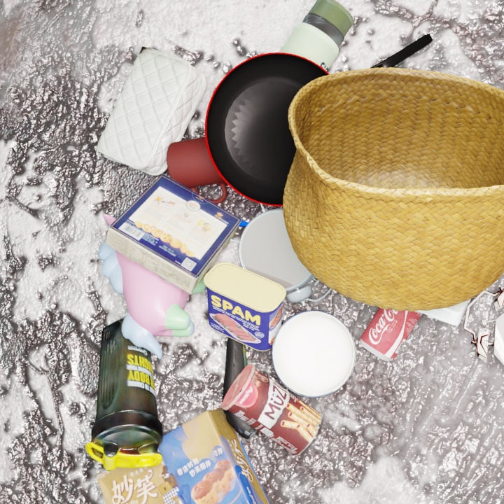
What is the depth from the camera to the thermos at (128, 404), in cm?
92.2
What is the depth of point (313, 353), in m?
0.867
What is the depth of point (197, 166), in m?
0.962
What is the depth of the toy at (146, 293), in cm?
96.6
